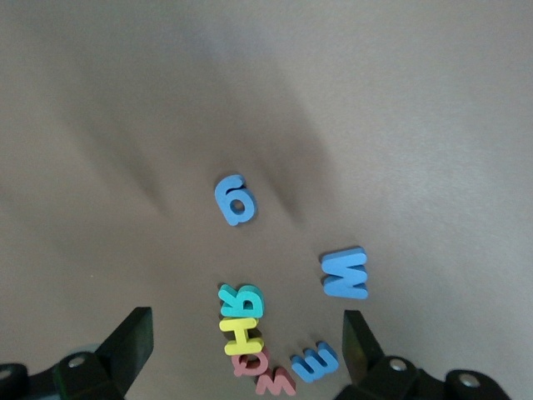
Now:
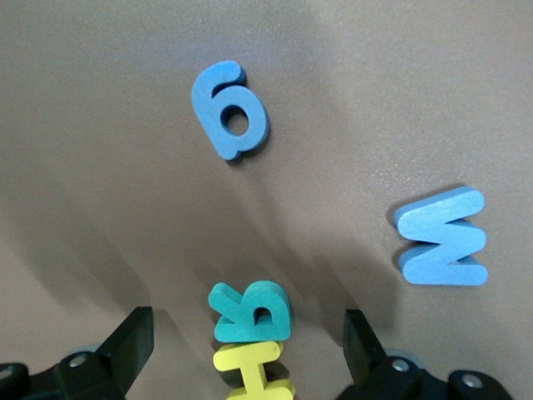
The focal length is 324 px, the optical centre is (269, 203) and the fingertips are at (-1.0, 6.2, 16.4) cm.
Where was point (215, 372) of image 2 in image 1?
[220, 331]
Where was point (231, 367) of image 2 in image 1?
[229, 330]
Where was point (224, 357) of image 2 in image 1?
[225, 324]
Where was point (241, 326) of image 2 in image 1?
[236, 309]
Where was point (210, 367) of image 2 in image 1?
[217, 328]
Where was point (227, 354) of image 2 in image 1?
[227, 322]
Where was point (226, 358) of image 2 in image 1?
[226, 324]
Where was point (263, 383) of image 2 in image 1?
[246, 339]
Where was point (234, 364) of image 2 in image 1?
[230, 328]
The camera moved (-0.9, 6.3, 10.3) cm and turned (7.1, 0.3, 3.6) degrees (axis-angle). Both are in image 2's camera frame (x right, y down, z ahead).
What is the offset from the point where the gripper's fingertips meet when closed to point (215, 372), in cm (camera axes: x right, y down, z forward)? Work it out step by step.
In image 1: (220, 331)
Lens distortion: small, but there's too little parallax to triangulate reliably
Estimated depth ≈ 15.6 cm
Right of the camera = (x − centre x) × depth ÷ focal length = (215 − 269) × 15.6 ÷ 324 = -2.6 cm
Down from the camera = (y − centre y) × depth ÷ focal length = (372 − 203) × 15.6 ÷ 324 = 8.1 cm
From the fingertips = (right, down, depth) − fingertips = (-2.6, 8.1, 15.6) − (-1.0, 6.2, 16.4) = (-1.6, 1.9, -0.8) cm
If I closed now, would that point be between the fingertips? no
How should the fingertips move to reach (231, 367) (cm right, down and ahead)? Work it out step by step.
In image 1: (229, 330)
Lens distortion: small, but there's too little parallax to triangulate reliably
Estimated depth ≈ 14.5 cm
Right of the camera = (x − centre x) × depth ÷ focal length = (231 − 269) × 14.5 ÷ 324 = -1.7 cm
Down from the camera = (y − centre y) × depth ÷ focal length = (367 − 203) × 14.5 ÷ 324 = 7.3 cm
From the fingertips = (right, down, depth) − fingertips = (-1.7, 7.3, 14.5) − (-1.0, 6.2, 16.4) = (-0.7, 1.1, -1.9) cm
If I closed now, would that point be between the fingertips? maybe
